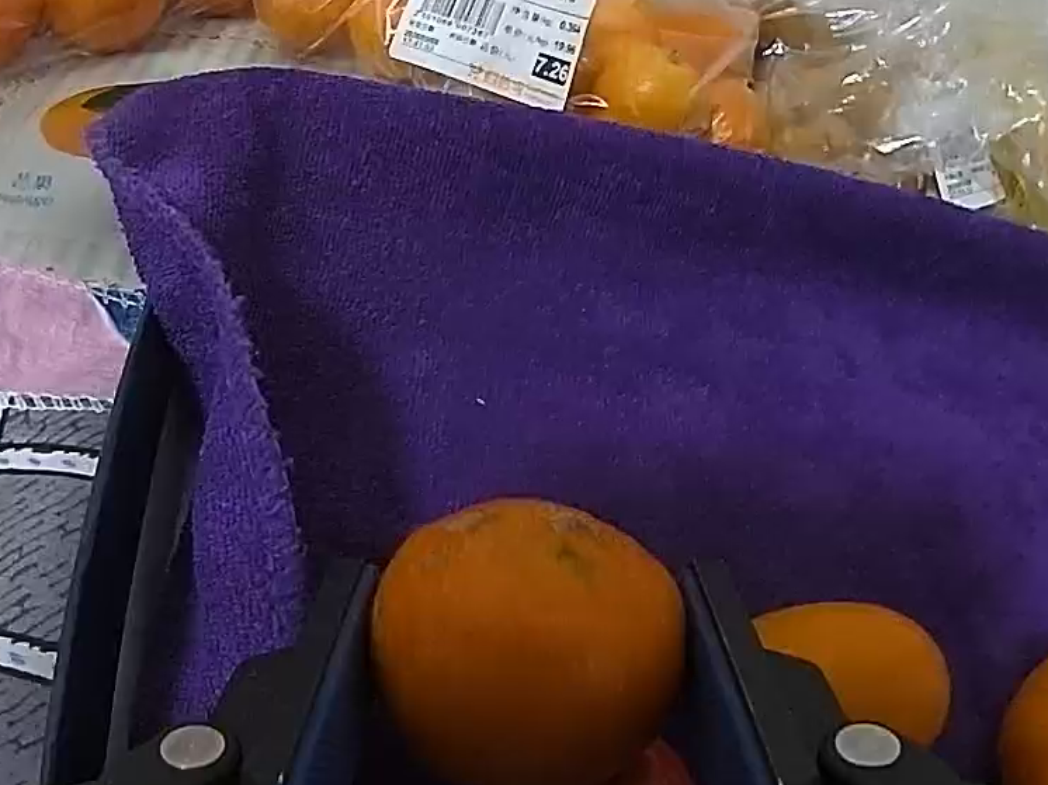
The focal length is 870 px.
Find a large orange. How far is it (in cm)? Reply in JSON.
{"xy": [521, 627], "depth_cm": 9.6}
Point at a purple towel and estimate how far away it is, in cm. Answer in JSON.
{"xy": [419, 304], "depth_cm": 18.2}
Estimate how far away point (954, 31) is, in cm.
25.0
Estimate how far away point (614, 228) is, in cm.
19.9
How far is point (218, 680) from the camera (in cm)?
10.1
